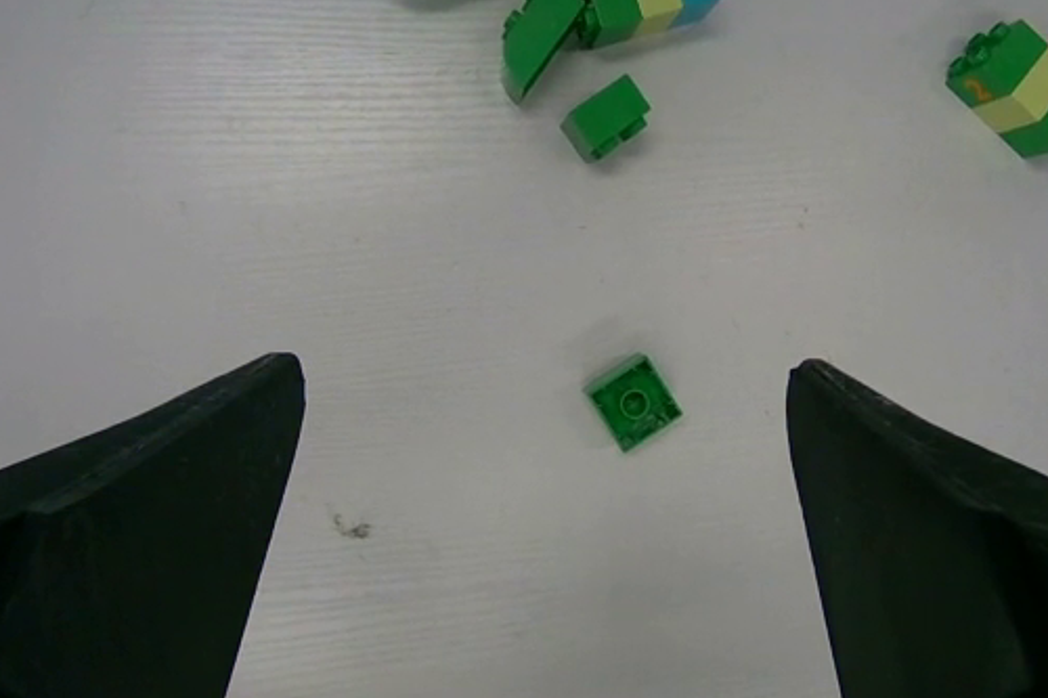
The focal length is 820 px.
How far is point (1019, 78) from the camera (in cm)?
37.6
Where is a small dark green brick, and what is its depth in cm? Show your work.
Pixel: (629, 395)
Endpoints: (604, 419), (663, 382)
Span in the image = sqrt((663 - 604)^2 + (419 - 382)^2) = 70 px
Real span ≈ 3.1 cm
Depth = focal length * real span / span in the image = 820 * 3.1 / 70 = 36.3 cm
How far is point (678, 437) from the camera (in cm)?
38.4
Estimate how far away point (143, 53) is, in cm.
35.5
